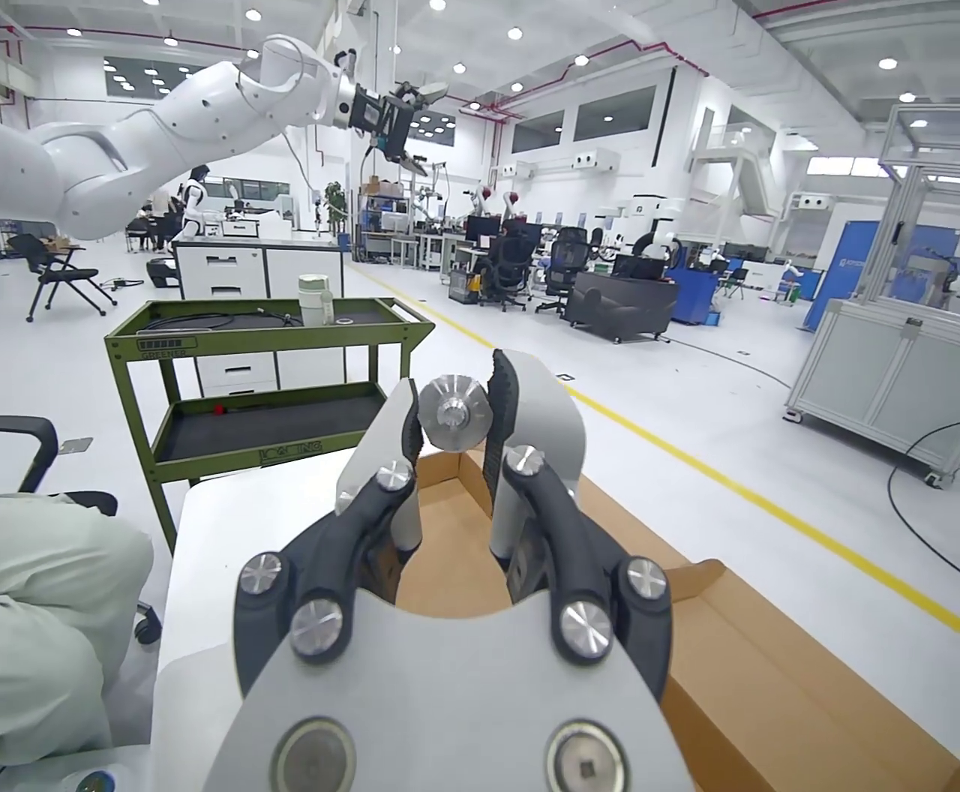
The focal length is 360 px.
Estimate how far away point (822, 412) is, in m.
2.116
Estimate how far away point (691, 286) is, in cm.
458.6
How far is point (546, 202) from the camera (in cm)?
710.8
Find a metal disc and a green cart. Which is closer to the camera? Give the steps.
Metal disc: at (454, 408), depth ≈ 11.7 cm
Green cart: at (211, 436), depth ≈ 103.4 cm
Depths: 11.7 < 103.4
Answer: metal disc
